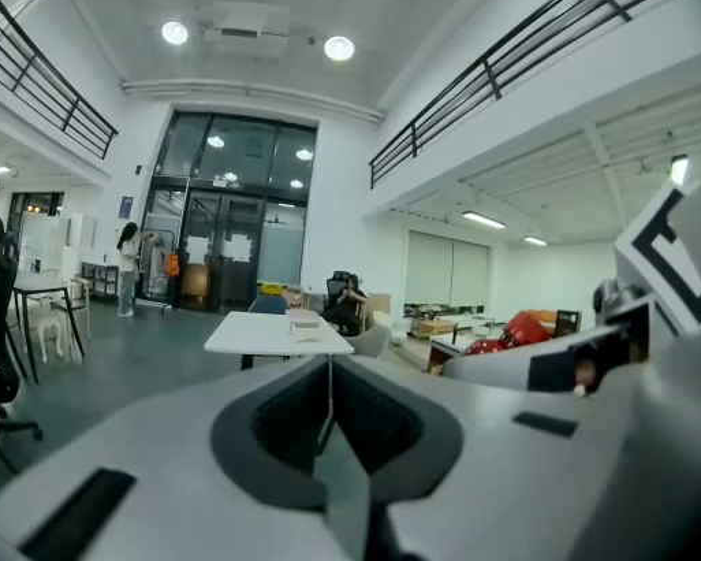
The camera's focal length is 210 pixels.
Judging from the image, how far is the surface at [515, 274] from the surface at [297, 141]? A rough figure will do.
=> about 7.5m
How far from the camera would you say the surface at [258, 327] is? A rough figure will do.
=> about 1.2m
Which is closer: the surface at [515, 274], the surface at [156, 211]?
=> the surface at [156, 211]
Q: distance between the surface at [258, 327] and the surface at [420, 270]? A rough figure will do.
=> about 4.6m
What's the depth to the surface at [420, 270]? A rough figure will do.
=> about 5.2m
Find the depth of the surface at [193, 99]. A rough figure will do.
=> about 2.7m
